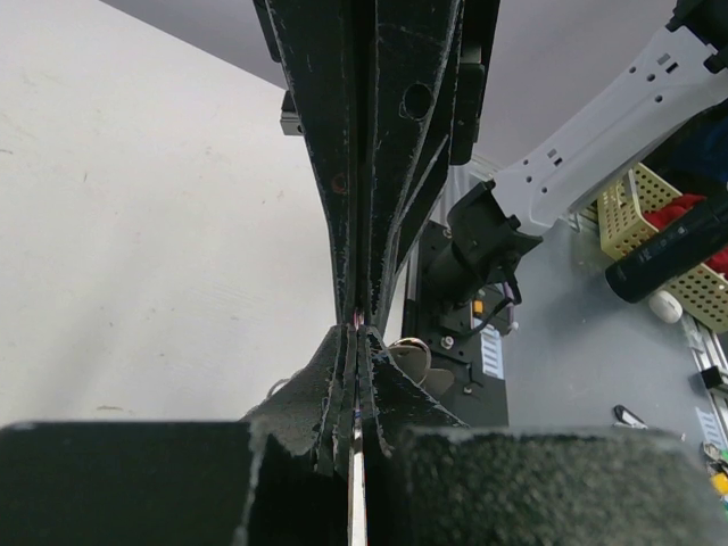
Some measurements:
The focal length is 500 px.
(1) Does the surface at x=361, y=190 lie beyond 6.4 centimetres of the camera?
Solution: yes
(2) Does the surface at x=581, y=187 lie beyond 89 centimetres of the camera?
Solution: no
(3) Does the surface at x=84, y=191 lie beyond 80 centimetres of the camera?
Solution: no
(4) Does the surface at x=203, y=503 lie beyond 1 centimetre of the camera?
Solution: yes
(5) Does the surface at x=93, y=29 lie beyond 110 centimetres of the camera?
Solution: no
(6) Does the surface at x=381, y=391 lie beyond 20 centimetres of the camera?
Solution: no
